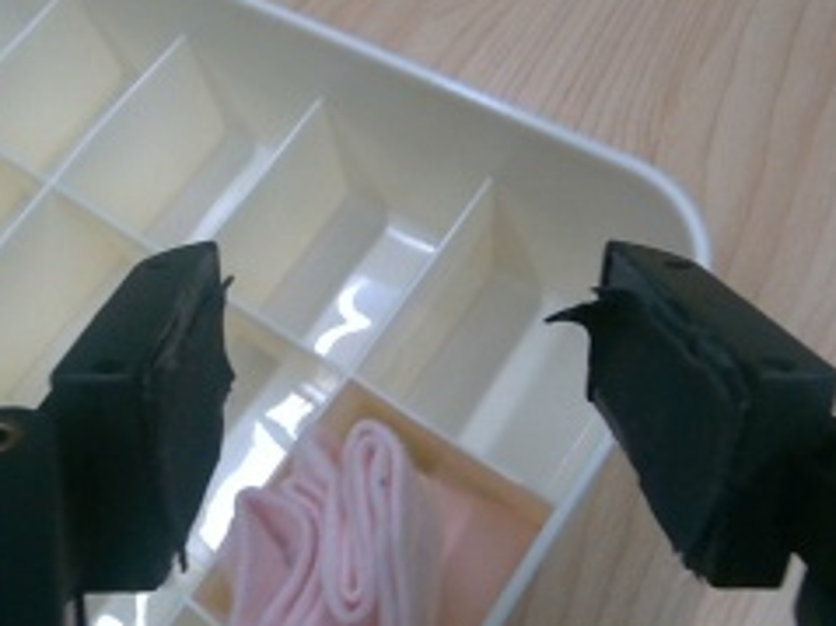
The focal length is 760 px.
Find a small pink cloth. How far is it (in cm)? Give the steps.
Pixel: (334, 547)
Edge pixels: (229, 575), (438, 575)
Size in pixels = 438 - 229 = 209 px
Real size ≈ 4.2 cm
Distance = focal length * real size / size in pixels = 760 * 4.2 / 209 = 15.3 cm
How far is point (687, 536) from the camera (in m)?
0.08
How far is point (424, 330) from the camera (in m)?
0.21
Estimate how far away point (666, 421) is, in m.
0.09
